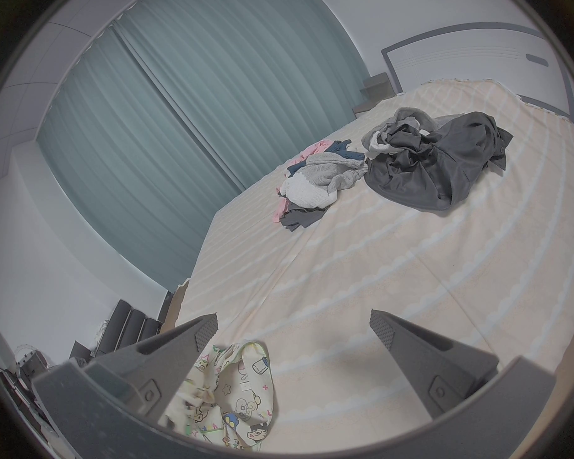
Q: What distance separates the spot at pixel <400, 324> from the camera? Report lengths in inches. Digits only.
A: 2.3
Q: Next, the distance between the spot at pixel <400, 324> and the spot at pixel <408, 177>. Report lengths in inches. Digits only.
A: 15.4
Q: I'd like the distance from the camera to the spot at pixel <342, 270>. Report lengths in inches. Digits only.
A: 11.1
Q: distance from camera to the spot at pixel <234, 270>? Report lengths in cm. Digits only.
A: 50.1
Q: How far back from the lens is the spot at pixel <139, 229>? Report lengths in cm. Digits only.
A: 136.5
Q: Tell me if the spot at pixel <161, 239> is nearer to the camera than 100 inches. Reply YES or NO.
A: YES
